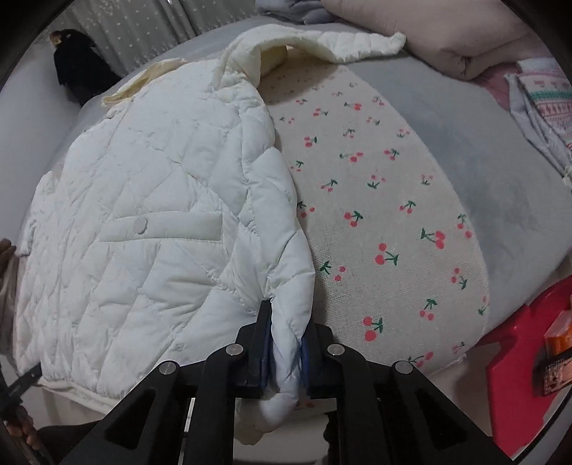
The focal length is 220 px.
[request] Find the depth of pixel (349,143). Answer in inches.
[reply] 6.2 in
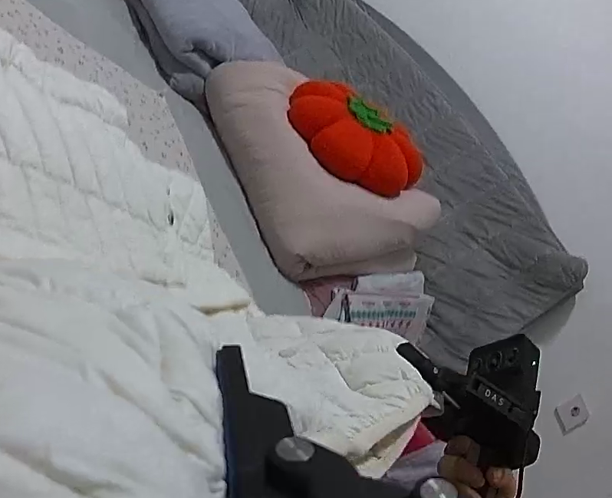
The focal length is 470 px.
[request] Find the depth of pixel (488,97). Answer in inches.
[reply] 60.7 in
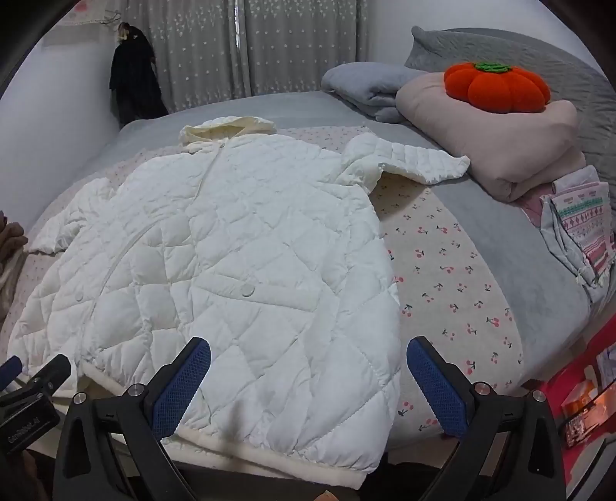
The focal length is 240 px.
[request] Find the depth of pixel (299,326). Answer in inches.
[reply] 7.5 in
